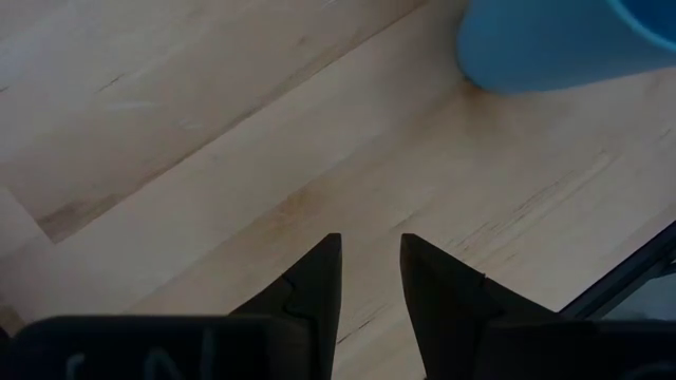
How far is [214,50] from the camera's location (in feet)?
0.57

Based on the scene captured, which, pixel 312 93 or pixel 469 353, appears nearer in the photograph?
pixel 469 353

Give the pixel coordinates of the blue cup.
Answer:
(560, 42)

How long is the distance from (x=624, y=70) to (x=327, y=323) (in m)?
0.13

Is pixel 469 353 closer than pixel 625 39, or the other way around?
pixel 469 353

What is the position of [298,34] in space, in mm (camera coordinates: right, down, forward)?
(-22, -84, 179)

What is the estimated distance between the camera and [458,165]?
19.4 centimetres

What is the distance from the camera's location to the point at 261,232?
182mm

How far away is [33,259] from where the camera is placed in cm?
16.9

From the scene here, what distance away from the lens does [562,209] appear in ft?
0.67

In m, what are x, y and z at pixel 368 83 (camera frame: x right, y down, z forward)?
(0.015, -0.060, 0.185)

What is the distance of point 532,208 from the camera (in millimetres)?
200

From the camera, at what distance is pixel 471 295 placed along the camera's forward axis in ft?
0.22

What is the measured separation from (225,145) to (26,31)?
106 millimetres

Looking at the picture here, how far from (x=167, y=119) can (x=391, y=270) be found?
5.64 inches

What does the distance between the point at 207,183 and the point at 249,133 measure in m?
0.03

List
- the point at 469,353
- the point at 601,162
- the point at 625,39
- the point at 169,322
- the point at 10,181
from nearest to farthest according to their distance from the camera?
1. the point at 169,322
2. the point at 469,353
3. the point at 625,39
4. the point at 10,181
5. the point at 601,162

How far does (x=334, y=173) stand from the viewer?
7.30 inches
